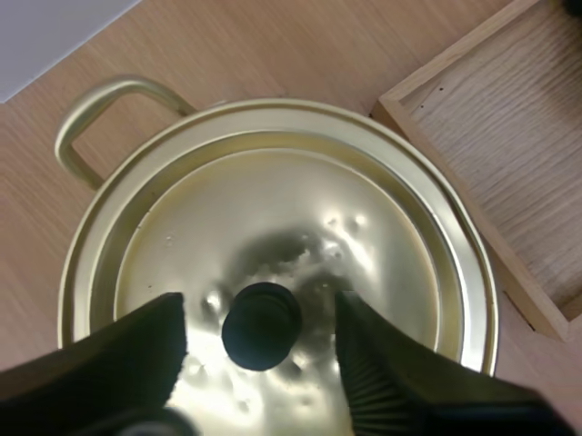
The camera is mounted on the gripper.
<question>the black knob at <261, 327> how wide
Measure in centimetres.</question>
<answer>2.3 centimetres</answer>
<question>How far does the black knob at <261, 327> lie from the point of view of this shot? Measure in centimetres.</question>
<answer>11.1 centimetres</answer>
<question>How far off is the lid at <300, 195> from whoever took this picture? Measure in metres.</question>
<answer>0.144 metres</answer>
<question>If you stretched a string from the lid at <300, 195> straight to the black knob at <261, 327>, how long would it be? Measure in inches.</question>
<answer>2.2 inches</answer>
